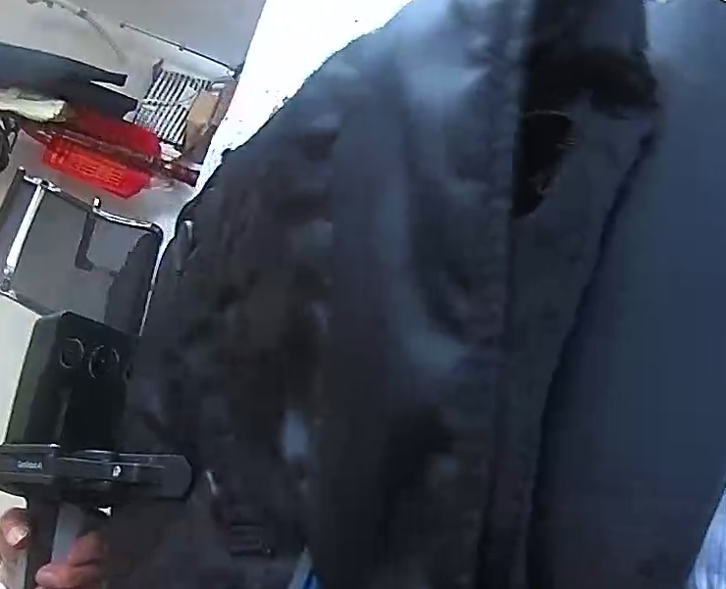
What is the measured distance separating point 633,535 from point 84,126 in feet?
7.894

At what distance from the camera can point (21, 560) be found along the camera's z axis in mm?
280

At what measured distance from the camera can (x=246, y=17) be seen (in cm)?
250.7

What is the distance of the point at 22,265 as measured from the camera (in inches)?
63.01

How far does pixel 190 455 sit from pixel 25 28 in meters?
2.765

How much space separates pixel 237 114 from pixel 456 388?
882 mm

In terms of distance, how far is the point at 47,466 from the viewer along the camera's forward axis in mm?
248

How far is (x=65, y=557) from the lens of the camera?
28.0 cm

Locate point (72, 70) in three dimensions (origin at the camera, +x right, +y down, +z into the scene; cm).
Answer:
(-105.0, -84.6, 189.2)

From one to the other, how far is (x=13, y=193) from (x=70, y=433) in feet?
5.587

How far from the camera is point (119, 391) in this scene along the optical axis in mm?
331

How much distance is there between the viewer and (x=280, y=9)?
0.989m

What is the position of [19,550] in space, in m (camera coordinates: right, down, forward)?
(-0.203, 0.133, 0.283)

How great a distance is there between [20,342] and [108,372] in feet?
7.146

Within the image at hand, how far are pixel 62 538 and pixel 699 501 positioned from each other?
31.5cm

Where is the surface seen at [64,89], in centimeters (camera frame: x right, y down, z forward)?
(-108.4, -78.2, 191.3)

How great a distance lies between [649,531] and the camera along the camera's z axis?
0.249ft

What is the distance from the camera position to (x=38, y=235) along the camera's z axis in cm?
167.7
